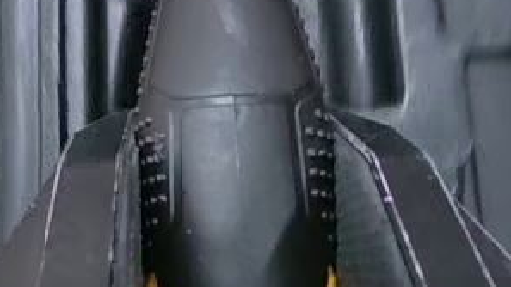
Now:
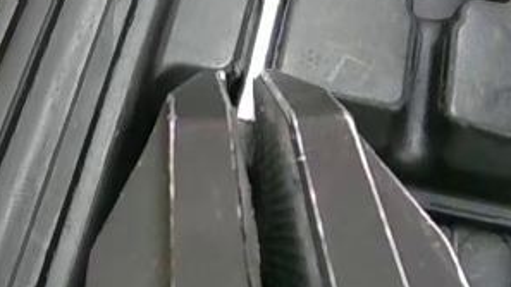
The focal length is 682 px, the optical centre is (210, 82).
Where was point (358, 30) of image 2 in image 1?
out of view
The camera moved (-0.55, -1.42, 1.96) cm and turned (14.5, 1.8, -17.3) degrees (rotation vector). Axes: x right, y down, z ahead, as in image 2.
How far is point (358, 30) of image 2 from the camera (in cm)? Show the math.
Match in image 1: out of view, so can't triangulate
Estimated depth ≈ 10.5 cm
